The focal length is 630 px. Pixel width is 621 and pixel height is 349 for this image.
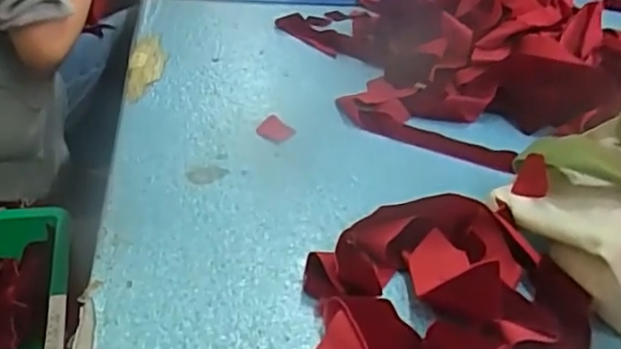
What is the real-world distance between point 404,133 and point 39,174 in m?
0.563

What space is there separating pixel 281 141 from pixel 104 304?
257 mm

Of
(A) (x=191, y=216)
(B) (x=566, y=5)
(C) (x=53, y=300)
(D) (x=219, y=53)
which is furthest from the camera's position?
(B) (x=566, y=5)

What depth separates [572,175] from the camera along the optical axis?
531 mm

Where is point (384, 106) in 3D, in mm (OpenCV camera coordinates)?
(78, -73, 679)

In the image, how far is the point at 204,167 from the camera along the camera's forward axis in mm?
541

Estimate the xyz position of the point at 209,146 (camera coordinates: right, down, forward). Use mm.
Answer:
(-93, -26, 576)

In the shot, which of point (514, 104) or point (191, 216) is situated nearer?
point (191, 216)

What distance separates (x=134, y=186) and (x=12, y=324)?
9.77 inches

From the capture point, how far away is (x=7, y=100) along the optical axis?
2.756ft

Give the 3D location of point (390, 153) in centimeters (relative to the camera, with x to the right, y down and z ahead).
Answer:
(7.6, -2.1, 60.8)

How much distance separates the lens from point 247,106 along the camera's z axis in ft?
2.154

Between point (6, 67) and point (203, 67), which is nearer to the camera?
point (203, 67)

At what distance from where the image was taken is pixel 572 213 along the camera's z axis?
0.468 meters

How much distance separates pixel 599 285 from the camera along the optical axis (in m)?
0.436

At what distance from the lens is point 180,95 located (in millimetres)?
658

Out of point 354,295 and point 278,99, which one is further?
point 278,99

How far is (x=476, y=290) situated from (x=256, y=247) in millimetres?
153

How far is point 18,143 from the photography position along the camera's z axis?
86.6cm

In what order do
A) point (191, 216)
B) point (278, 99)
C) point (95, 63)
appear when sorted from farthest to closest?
point (95, 63), point (278, 99), point (191, 216)

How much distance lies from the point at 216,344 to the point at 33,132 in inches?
24.69

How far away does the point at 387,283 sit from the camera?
447 millimetres

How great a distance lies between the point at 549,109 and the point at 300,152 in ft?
0.918
